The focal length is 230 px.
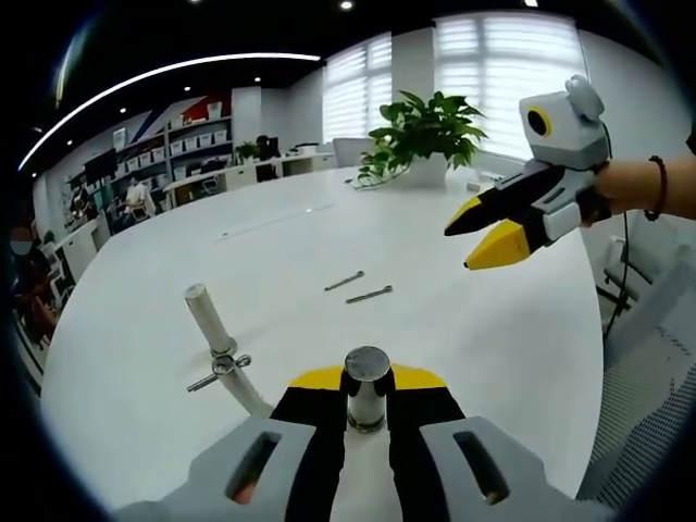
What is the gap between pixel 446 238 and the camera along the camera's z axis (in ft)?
1.20

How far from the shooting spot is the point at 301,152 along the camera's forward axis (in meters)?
3.44

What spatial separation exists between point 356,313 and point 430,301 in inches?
3.03

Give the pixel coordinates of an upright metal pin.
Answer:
(368, 384)

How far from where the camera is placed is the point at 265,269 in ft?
0.94

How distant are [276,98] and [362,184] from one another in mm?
5607

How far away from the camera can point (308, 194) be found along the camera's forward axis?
654 mm

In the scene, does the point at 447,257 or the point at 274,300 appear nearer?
the point at 274,300

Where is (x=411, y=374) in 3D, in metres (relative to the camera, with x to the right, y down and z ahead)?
(0.022, 0.049, 0.092)

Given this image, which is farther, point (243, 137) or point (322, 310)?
point (243, 137)

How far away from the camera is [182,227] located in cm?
46.1

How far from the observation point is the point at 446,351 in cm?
17.1

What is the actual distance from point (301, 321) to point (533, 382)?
8.38 inches

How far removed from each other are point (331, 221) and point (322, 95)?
456.9 centimetres

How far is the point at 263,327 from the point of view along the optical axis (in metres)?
0.20

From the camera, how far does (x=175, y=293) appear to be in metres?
0.23

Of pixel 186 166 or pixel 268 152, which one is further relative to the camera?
pixel 186 166

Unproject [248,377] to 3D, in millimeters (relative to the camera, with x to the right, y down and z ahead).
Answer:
(-87, 87, 146)

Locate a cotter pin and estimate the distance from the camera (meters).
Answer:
(218, 371), 0.085 meters
